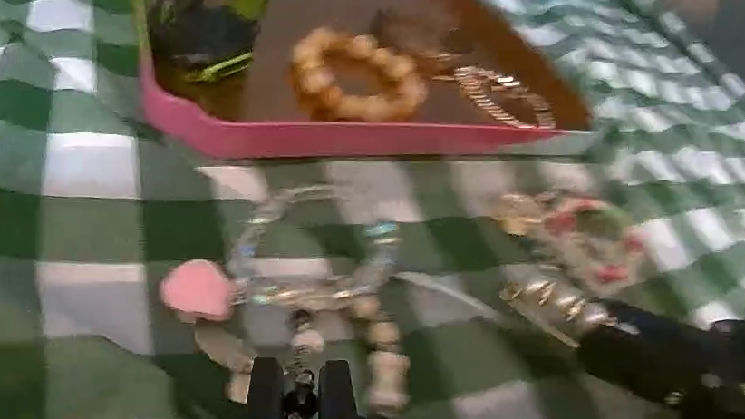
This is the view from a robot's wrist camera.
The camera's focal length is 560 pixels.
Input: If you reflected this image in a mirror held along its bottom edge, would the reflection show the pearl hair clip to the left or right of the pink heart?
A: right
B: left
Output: A
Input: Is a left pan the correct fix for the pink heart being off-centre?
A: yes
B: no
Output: A
